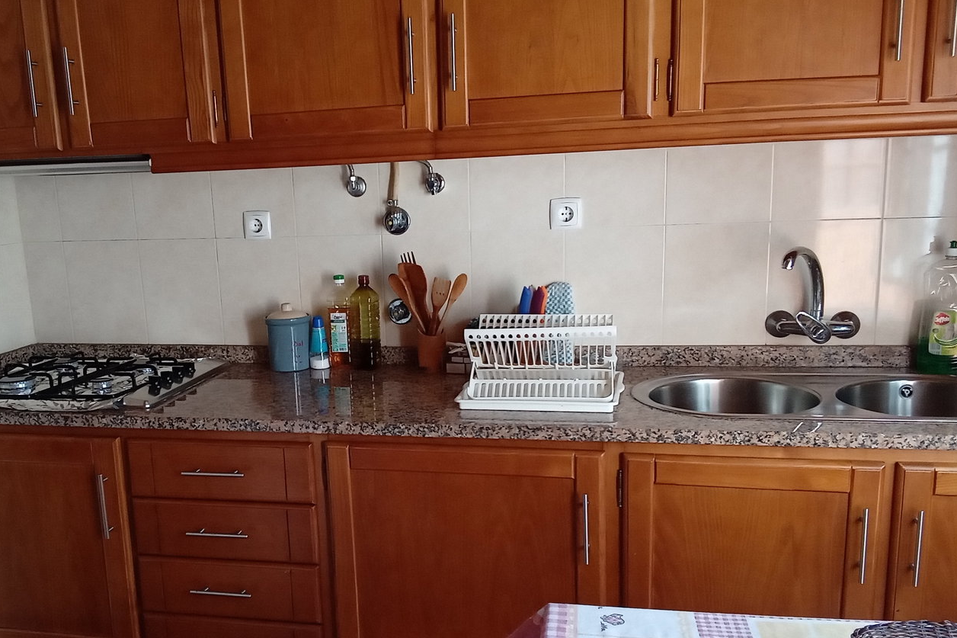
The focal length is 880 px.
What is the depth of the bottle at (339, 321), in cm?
245.9
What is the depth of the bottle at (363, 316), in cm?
243.7
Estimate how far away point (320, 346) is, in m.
2.441
